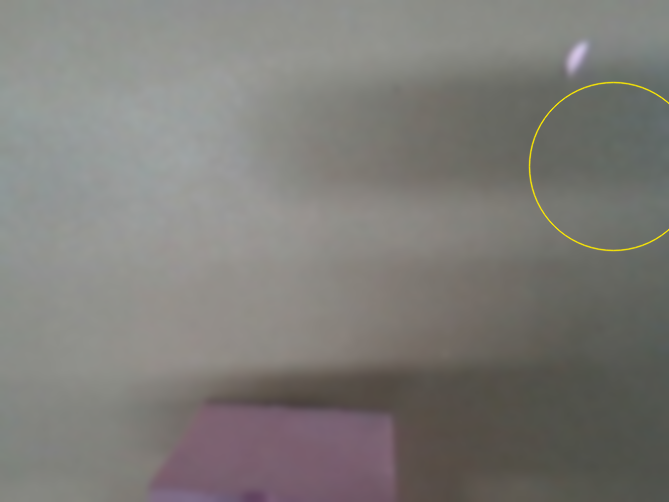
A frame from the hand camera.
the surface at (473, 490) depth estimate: 21.5 cm
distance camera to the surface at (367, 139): 20.0 cm
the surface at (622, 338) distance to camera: 20.4 cm
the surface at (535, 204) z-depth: 20.0 cm
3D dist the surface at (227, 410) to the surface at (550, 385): 10.2 cm
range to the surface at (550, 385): 20.8 cm
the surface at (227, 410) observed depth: 21.0 cm
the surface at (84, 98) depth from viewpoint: 20.4 cm
